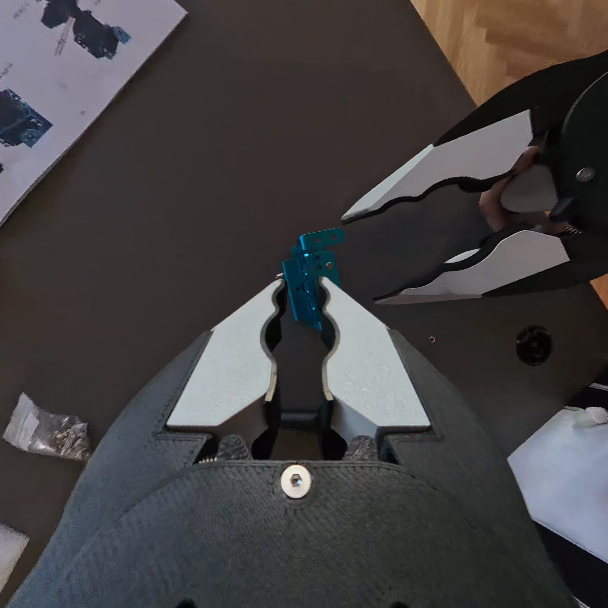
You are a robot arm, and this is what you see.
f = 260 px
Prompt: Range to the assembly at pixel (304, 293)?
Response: 5.9 inches.

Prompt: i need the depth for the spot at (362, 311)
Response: 4.1 inches.

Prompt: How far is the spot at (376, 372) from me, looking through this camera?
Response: 3.1 inches.

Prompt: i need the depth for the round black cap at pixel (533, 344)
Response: 8.8 inches.

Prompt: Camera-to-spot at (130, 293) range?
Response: 7.3 inches.

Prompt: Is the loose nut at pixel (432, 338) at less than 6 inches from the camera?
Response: No.

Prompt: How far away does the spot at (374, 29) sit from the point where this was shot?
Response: 7.8 inches.

